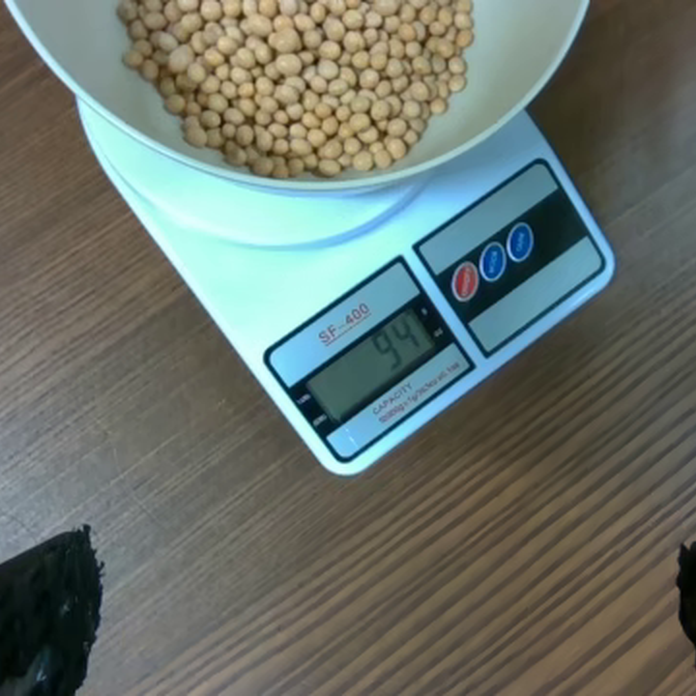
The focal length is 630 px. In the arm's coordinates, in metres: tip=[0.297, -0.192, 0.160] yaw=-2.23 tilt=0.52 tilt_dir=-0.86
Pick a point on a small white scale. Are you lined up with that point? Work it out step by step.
Small white scale: at (432, 269)
Going straight down, the gripper lands at: (357, 452)
Offset right in the picture ~ 0.029 m
Offset up in the picture ~ 0.074 m
Picture right, in the arm's axes = (cos(yaw), sin(yaw)) = (cos(-2.23), sin(-2.23)) = (-0.612, -0.790)
Picture up, in the arm's axes = (-sin(yaw), cos(yaw)) = (0.790, -0.612)
Move = offset right * picture right + offset up * picture up = 0.029 * (-0.612, -0.790) + 0.074 * (0.790, -0.612) = (0.041, -0.068) m
Goal = tip + move = (0.297, -0.192) + (0.041, -0.068) = (0.338, -0.260) m
Length of the move = sqrt(0.041**2 + (-0.068)**2) = 0.079 m
Lined up (within 0.02 m)? 0.079 >= 0.02, so no
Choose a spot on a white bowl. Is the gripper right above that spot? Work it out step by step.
White bowl: at (522, 28)
Going straight down, the gripper lands at: (357, 452)
Offset right in the picture ~ 0.051 m
Offset up in the picture ~ 0.147 m
Picture right, in the arm's axes = (cos(yaw), sin(yaw)) = (cos(-2.23), sin(-2.23)) = (-0.612, -0.790)
Picture up, in the arm's axes = (-sin(yaw), cos(yaw)) = (0.790, -0.612)
Move = offset right * picture right + offset up * picture up = 0.051 * (-0.612, -0.790) + 0.147 * (0.790, -0.612) = (0.085, -0.130) m
Goal = tip + move = (0.297, -0.192) + (0.085, -0.130) = (0.382, -0.322) m
Length of the move = sqrt(0.085**2 + (-0.130)**2) = 0.155 m
Lined up (within 0.02 m)? 0.155 >= 0.02, so no
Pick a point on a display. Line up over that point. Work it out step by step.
Display: at (397, 345)
Going straight down, the gripper lands at: (357, 452)
Offset right in the picture ~ 0.016 m
Offset up in the picture ~ 0.044 m
Picture right, in the arm's axes = (cos(yaw), sin(yaw)) = (cos(-2.23), sin(-2.23)) = (-0.612, -0.790)
Picture up, in the arm's axes = (-sin(yaw), cos(yaw)) = (0.790, -0.612)
Move = offset right * picture right + offset up * picture up = 0.016 * (-0.612, -0.790) + 0.044 * (0.790, -0.612) = (0.025, -0.040) m
Goal = tip + move = (0.297, -0.192) + (0.025, -0.040) = (0.322, -0.232) m
Length of the move = sqrt(0.025**2 + (-0.040)**2) = 0.047 m
Lined up before the move (within 0.02 m)? 0.047 >= 0.02, so no
